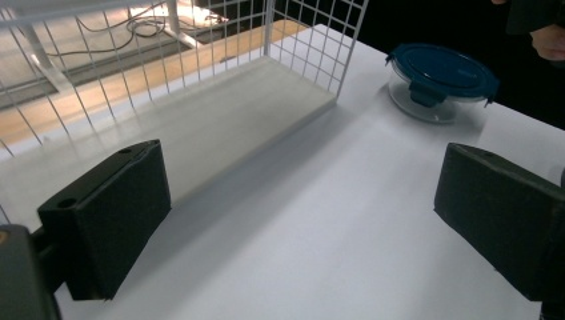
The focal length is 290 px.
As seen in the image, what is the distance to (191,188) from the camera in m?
0.287

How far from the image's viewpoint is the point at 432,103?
403 mm

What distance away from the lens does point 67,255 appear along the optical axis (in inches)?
2.38

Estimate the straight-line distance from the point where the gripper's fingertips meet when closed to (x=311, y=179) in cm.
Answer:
22.7

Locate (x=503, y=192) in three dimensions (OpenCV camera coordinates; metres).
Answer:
(0.054, 0.008, 0.070)

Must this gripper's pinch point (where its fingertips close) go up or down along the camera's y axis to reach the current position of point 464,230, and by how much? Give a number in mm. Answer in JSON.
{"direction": "down", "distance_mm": 18}

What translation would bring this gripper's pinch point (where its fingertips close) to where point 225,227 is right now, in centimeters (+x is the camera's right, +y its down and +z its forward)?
(-6.5, 6.3, 16.8)

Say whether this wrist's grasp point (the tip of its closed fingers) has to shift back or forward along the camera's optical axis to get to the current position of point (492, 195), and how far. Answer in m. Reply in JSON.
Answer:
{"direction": "back", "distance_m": 0.038}

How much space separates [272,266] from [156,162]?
19.9 centimetres

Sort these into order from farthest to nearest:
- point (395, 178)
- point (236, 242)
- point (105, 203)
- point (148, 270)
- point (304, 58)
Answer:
point (304, 58), point (395, 178), point (236, 242), point (148, 270), point (105, 203)

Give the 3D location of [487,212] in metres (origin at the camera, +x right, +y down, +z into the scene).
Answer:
(0.053, 0.014, 0.075)

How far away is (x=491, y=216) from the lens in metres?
0.073

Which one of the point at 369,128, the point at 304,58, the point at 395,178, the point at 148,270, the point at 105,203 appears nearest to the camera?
the point at 105,203

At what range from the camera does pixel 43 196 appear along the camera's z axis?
0.855ft

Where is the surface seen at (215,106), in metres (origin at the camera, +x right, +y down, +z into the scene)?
(-0.089, -0.071, 0.381)

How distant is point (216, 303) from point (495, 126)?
48.1cm

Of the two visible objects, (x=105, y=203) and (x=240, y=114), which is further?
(x=240, y=114)

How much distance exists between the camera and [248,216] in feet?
0.956

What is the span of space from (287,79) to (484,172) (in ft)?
1.302

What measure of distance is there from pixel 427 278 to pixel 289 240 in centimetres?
13.3

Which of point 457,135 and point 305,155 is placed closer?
point 305,155

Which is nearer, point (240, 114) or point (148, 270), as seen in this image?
point (148, 270)

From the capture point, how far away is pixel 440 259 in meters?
0.284

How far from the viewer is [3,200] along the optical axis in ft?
0.832

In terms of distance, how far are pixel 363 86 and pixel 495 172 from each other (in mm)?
449

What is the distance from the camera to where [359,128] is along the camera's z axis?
16.23 inches

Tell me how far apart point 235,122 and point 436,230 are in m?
0.262
